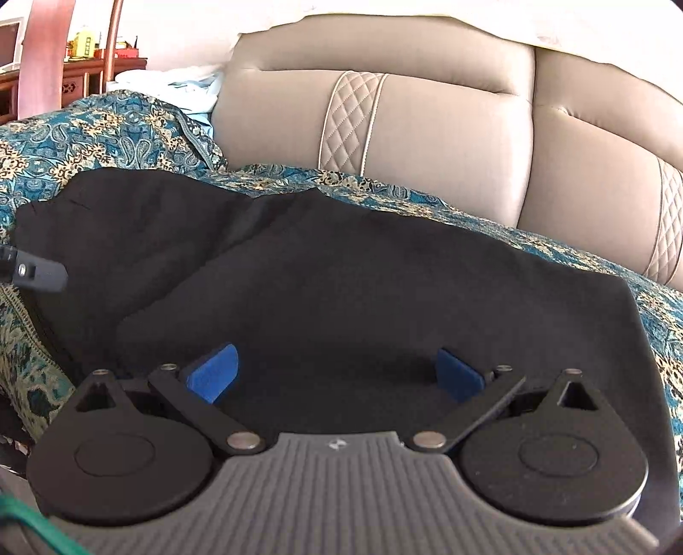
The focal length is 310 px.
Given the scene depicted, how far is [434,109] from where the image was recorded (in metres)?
0.487

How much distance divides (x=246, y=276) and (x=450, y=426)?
161mm

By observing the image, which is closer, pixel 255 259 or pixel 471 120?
pixel 255 259

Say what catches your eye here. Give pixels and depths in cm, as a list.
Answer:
- pants (363, 278): 19.2 cm
- bedspread (86, 141): 38.1 cm

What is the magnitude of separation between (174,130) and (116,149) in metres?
0.152

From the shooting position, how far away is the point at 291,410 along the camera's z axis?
0.438 feet

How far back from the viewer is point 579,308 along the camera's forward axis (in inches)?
7.00

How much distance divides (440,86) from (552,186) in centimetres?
27.0

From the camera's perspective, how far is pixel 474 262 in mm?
204

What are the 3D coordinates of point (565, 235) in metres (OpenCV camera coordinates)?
(0.399, -0.061, 0.454)

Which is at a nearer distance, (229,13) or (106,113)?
(106,113)

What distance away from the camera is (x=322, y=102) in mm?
537

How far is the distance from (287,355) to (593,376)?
0.183m

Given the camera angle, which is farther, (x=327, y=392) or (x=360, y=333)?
(x=360, y=333)

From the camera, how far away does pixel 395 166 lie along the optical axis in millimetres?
518

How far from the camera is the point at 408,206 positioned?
1.337 feet

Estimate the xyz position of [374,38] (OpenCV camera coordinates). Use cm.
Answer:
(7.2, -46.2, 51.3)

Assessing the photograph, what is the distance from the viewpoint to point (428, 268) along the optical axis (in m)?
0.197
